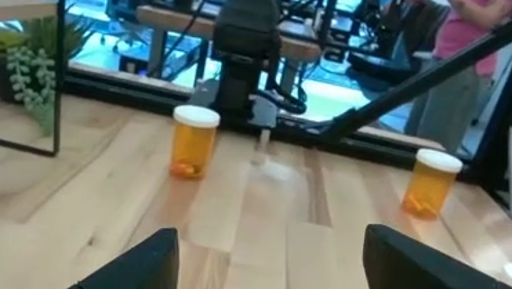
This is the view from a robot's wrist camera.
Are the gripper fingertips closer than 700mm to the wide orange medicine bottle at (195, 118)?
Yes

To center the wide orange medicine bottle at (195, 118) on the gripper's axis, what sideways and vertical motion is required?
Left: 45mm, down: 47mm

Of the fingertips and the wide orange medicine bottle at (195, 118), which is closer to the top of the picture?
The wide orange medicine bottle at (195, 118)

